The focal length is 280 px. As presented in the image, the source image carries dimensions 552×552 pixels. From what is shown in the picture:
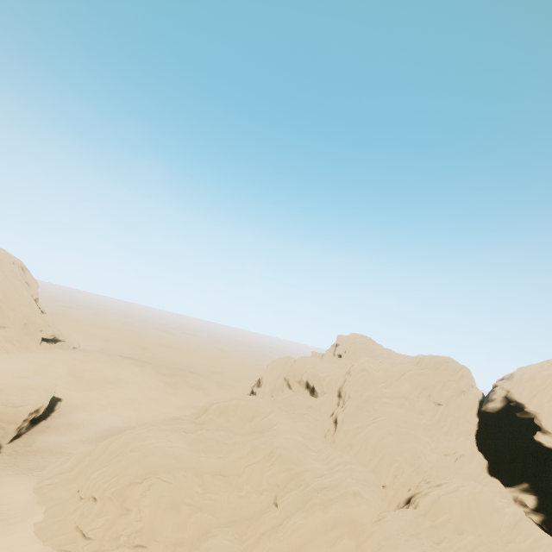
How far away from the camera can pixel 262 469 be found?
30.7 metres

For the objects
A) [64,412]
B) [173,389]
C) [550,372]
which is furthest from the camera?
[173,389]

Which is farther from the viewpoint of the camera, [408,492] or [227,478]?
[408,492]

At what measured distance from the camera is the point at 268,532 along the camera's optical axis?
25766mm

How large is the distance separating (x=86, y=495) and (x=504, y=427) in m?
52.7

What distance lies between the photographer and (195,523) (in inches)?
1027

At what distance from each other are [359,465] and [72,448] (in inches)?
1519

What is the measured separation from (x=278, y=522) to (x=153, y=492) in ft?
40.2

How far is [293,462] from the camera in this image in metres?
31.4

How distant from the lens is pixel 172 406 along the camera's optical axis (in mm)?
60500

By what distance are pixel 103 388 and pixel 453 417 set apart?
62503mm

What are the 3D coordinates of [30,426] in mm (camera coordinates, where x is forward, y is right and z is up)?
(40000, -35562, -21812)

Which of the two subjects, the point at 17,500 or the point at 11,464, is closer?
the point at 17,500

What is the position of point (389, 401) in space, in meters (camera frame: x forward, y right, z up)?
(42.94, 17.64, -19.52)

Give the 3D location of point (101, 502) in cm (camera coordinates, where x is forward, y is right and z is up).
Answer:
(2617, -1656, -2147)

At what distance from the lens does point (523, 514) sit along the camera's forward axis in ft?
94.5

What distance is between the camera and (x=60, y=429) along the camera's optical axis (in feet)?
139

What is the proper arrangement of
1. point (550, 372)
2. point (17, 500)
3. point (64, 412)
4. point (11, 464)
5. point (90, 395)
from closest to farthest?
point (17, 500), point (11, 464), point (550, 372), point (64, 412), point (90, 395)

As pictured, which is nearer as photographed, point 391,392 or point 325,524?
point 325,524

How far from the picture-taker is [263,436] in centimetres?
3441

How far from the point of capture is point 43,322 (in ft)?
204

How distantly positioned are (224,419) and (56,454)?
22984mm

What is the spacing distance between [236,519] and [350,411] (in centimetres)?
2031
